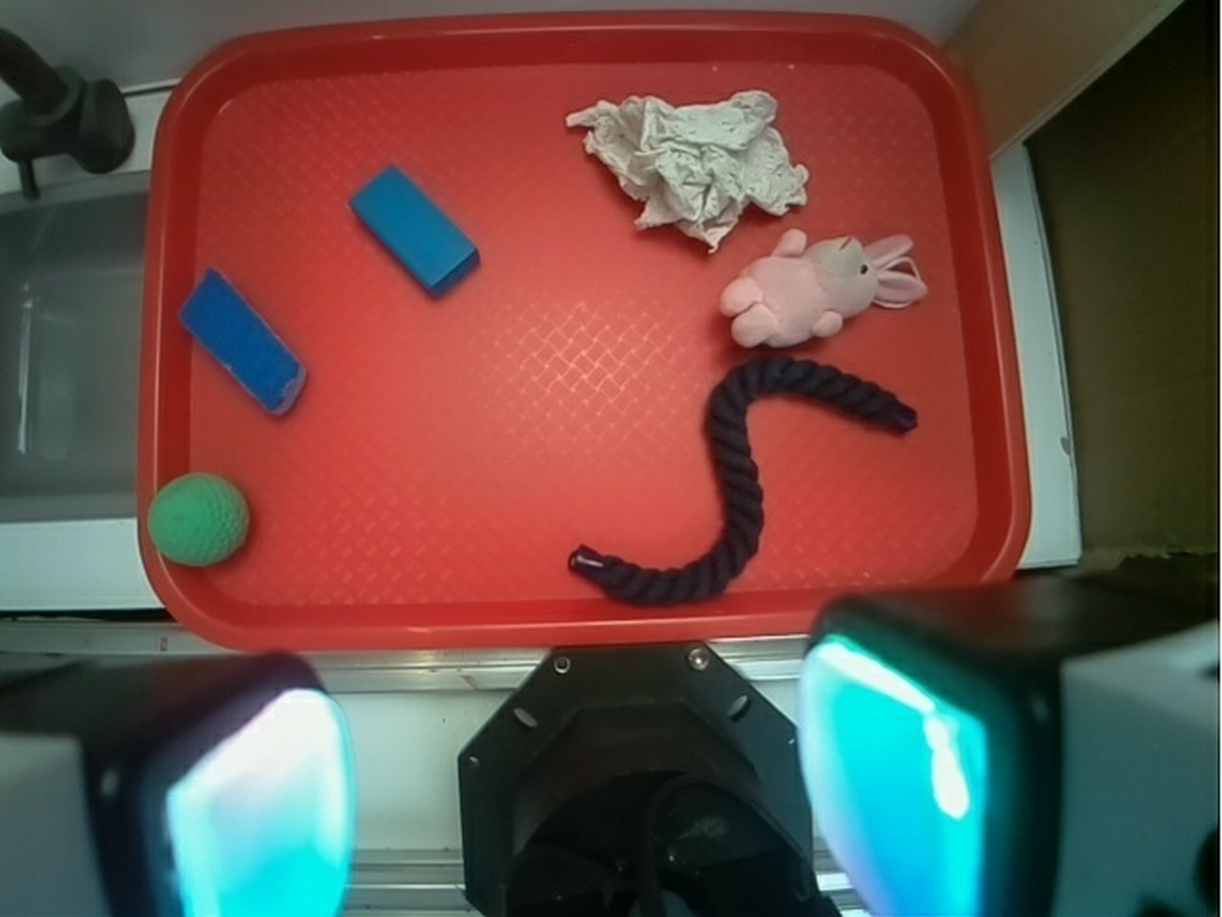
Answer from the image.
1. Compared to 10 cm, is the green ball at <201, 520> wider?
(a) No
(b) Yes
a
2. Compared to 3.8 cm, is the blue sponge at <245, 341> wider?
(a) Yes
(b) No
b
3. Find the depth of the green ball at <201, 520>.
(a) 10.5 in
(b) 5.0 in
a
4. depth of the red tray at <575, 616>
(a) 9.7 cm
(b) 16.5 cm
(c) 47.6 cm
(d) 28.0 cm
d
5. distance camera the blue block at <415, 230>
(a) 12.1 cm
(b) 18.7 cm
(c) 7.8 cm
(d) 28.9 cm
d
